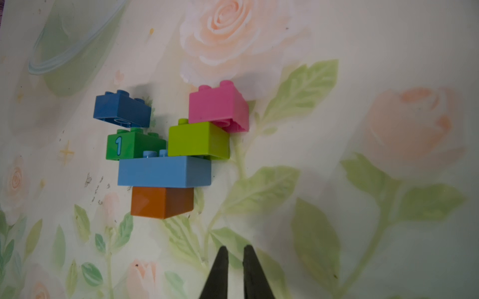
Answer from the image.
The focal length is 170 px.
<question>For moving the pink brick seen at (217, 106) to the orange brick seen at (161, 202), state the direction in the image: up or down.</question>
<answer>down</answer>
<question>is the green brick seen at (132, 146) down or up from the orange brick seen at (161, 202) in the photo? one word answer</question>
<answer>up</answer>
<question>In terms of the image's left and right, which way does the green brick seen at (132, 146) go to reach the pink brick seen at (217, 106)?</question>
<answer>right</answer>
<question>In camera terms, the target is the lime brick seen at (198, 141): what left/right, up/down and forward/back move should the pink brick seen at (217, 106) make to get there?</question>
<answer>left by 12 mm; down by 20 mm; forward by 2 mm</answer>
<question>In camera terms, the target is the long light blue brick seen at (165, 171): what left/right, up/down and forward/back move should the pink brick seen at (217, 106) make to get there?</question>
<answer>left by 36 mm; down by 38 mm; forward by 7 mm</answer>
